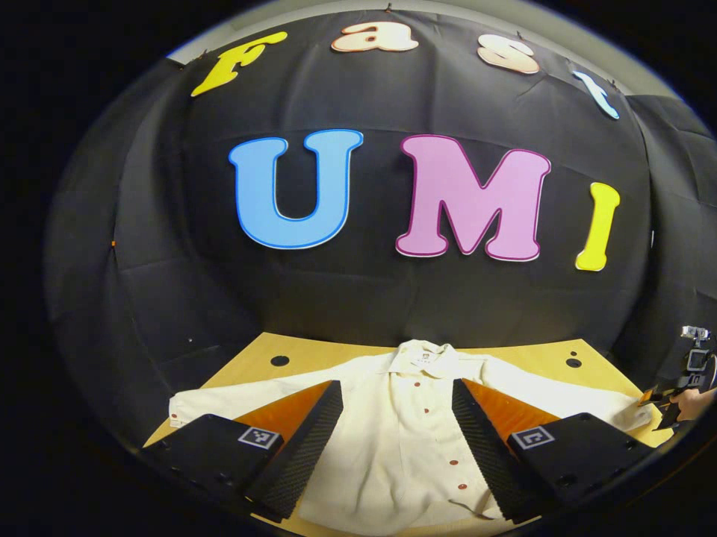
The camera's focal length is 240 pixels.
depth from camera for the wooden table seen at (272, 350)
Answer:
Around 65.1 cm.
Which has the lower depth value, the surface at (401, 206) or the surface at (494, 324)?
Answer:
The surface at (401, 206).
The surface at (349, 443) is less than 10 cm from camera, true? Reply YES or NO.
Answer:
NO.
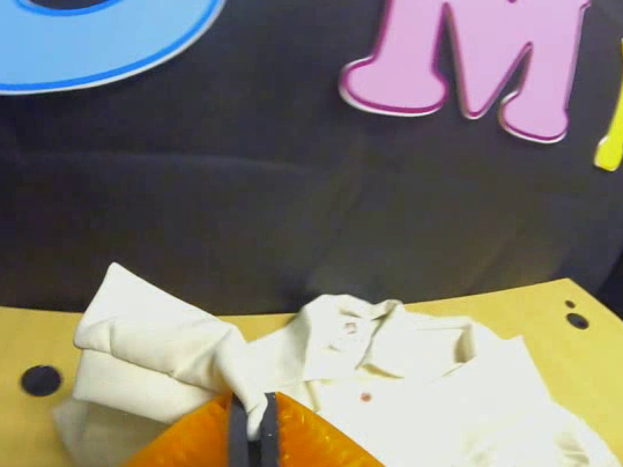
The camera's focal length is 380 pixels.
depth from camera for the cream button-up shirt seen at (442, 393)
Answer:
Around 38.7 cm.
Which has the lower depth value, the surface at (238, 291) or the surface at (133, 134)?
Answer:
The surface at (133, 134).
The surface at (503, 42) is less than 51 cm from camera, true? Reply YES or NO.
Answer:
YES.
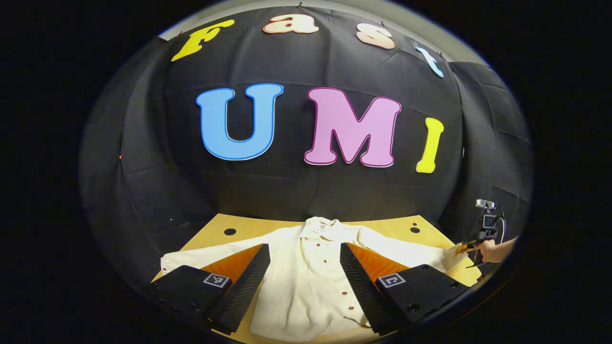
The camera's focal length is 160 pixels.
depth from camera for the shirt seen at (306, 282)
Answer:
Around 33.0 cm.
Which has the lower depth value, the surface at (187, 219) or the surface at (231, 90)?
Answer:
The surface at (231, 90).
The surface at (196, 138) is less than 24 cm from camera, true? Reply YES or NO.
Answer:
NO.
